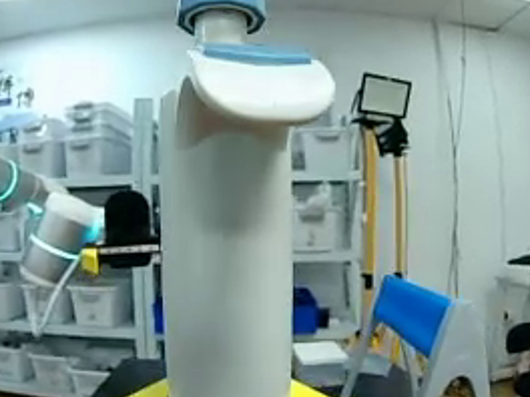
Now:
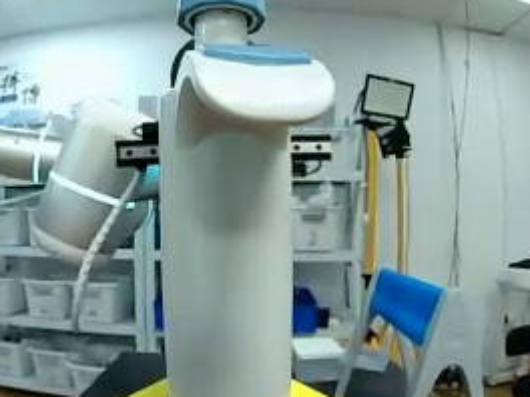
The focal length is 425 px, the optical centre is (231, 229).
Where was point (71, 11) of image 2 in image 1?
[65, 13]
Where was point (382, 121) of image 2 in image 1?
[379, 119]
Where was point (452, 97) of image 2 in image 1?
[449, 94]
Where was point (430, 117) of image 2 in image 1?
[427, 114]
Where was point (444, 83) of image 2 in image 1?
[441, 80]
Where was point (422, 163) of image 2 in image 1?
[420, 161]
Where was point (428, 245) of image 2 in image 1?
[427, 243]
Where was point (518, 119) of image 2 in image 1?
[515, 115]
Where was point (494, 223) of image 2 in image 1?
[493, 220]
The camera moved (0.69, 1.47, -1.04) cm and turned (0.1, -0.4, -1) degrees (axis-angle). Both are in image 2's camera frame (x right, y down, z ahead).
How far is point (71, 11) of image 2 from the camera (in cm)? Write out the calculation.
Match in image 1: (65, 13)
Lens distortion: too large to triangulate
Estimated depth ≈ 260.9 cm
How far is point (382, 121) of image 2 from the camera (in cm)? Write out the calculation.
Match in image 1: (379, 119)
Lens distortion: too large to triangulate
Estimated depth ≈ 199.4 cm
